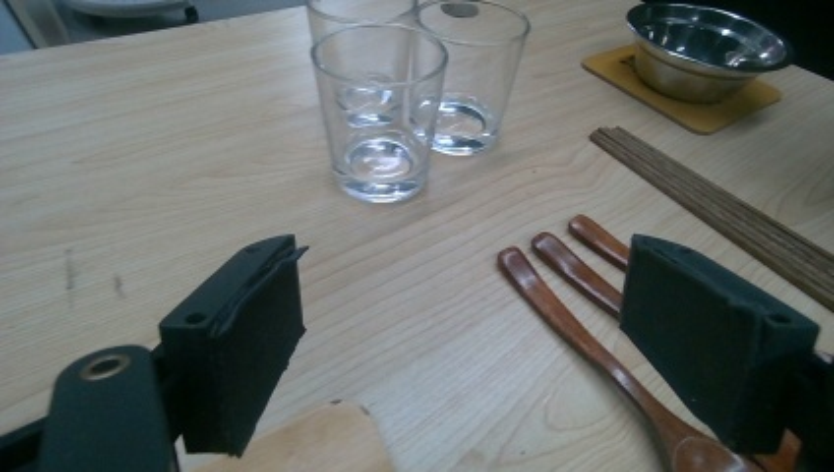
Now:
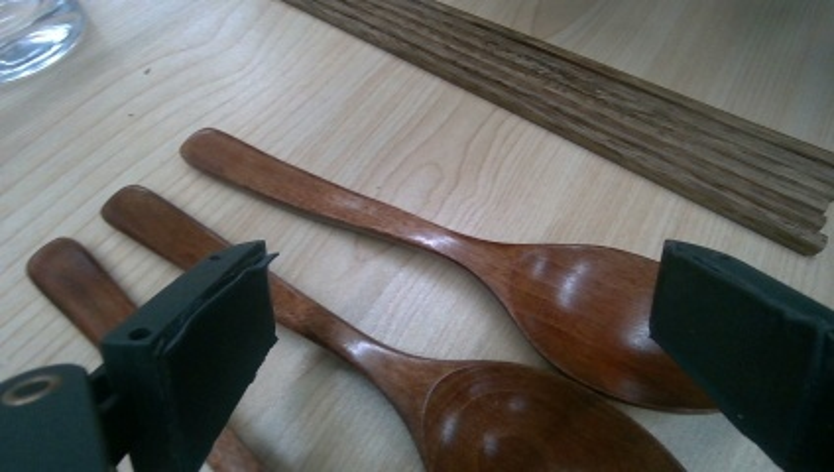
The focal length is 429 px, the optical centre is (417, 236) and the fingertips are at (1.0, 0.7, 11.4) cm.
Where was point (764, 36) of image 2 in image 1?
out of view
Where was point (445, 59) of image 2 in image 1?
[722, 220]
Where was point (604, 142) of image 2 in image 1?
out of view
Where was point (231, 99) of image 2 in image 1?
[585, 201]
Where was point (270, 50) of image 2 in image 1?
[605, 180]
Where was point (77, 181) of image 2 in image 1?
[505, 219]
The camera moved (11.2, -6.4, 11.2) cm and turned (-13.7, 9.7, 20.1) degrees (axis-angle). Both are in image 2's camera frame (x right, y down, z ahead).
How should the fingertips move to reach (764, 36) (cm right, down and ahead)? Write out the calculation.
Same point in image 1: out of view, so can't triangulate
Estimated depth ≈ 18.9 cm
Right of the camera ≈ 15.5 cm
Down from the camera ≈ -8.9 cm
Offset = (right, down, depth) - fingertips = (15.5, -8.9, 18.9) - (1.0, 0.7, 11.4) = (14.5, -9.6, 7.5) cm
Between the fingers? no
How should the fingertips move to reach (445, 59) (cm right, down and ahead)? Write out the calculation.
Same point in image 1: (722, 220)
Lens distortion: small
With the camera's turn undone = (722, 220) rotated by (13.7, -9.7, -20.1) degrees = (600, 33)
Parallax in x = 600 - 445 = 155 px
Pixels from centre = 600 - 417 = 183 px
Depth = (focal length · move right - pixels from centre · move ahead) / parallax = (429 · 11.2 - 183 · 11.2) / 155 = (4804.8 - 2049.6) / 155 = 2755.2 / 155 = 17.8 cm
Right of the camera = (x - centre x) · depth / focal length = (445 - 417) · 17.8 / 429 = 1.2 cm
Down from the camera = (y - centre y) · depth / focal length = (59 - 236) · 17.8 / 429 = -7.3 cm
Offset = (right, down, depth) - fingertips = (1.2, -7.3, 17.8) - (1.0, 0.7, 11.4) = (0.2, -8.0, 6.4) cm
Between the fingers? no
